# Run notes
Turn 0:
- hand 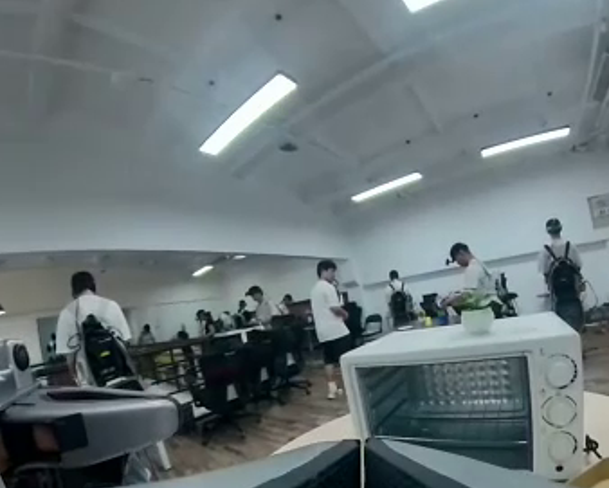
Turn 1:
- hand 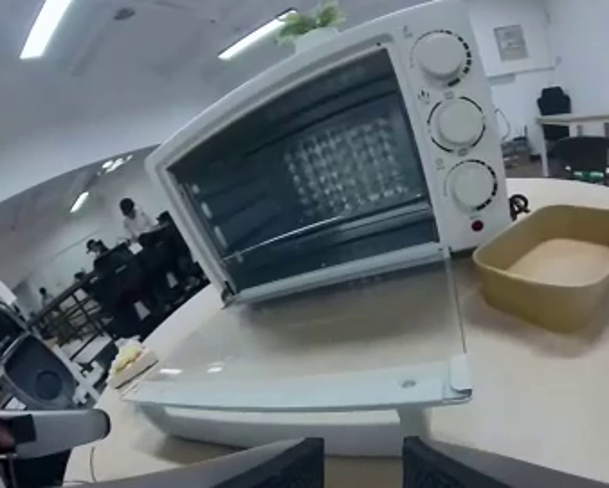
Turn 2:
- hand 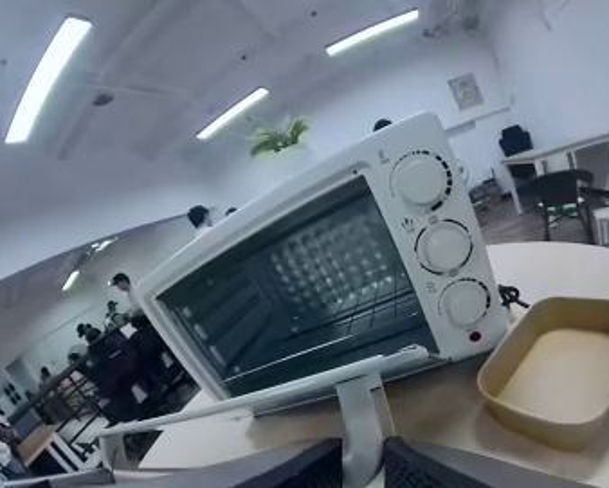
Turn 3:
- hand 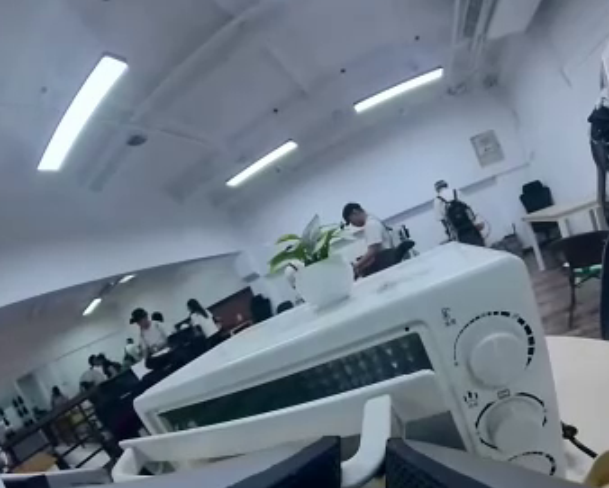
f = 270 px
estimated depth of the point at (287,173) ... 5.0 m
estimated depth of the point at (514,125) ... 3.6 m
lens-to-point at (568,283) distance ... 1.9 m
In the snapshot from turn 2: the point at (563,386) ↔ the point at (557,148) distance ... 2.9 m
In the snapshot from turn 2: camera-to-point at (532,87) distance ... 2.7 m
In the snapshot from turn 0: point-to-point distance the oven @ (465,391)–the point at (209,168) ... 4.2 m
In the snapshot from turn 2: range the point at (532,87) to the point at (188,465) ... 4.7 m
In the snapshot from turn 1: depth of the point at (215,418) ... 0.2 m
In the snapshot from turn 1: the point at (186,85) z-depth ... 4.3 m
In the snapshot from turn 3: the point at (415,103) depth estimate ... 4.1 m
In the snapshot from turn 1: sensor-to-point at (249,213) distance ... 0.5 m
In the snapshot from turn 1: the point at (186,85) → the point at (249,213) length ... 5.0 m
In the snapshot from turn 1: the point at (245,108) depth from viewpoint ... 0.3 m
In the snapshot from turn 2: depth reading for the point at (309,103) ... 4.4 m
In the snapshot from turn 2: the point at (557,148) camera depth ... 1.9 m
